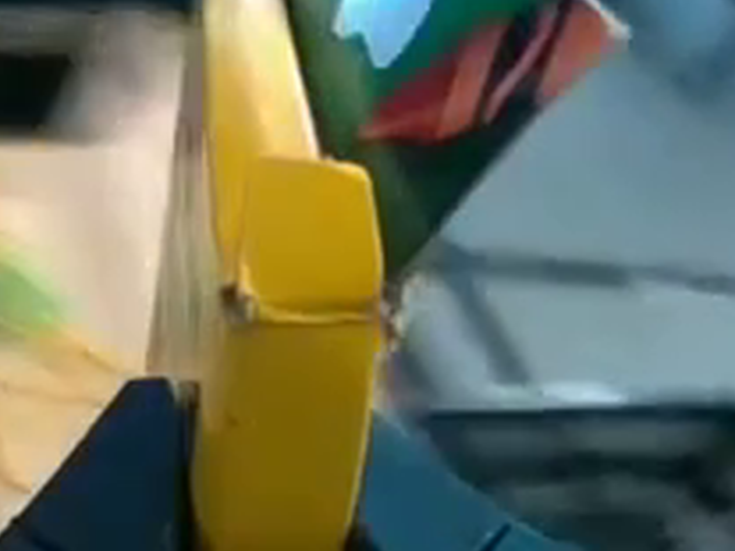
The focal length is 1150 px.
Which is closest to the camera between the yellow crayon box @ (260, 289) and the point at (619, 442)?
the yellow crayon box @ (260, 289)

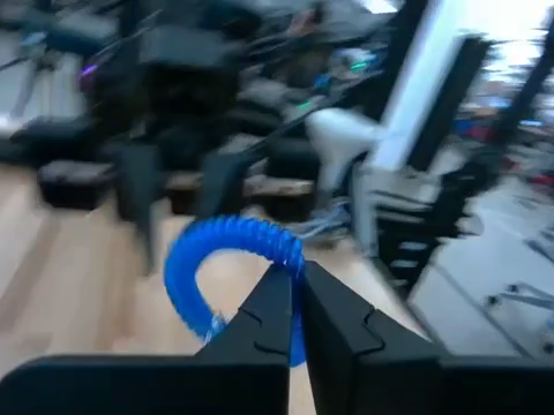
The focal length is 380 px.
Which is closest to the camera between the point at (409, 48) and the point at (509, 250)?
the point at (409, 48)

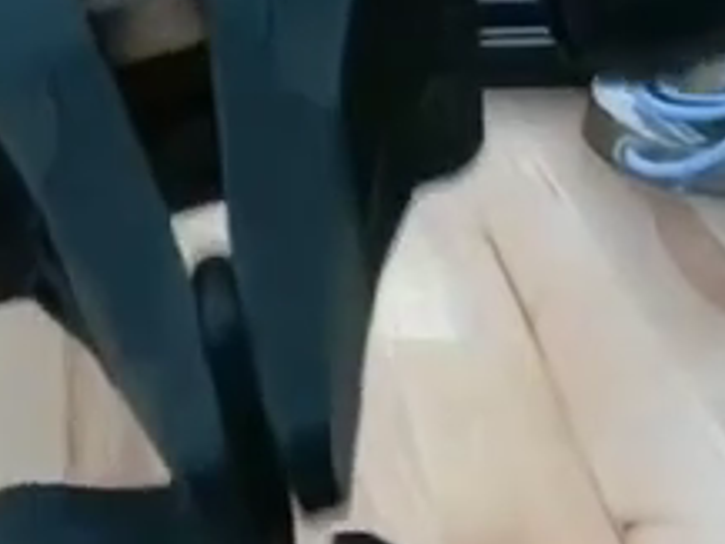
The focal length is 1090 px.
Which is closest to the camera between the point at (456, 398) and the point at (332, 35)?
the point at (332, 35)

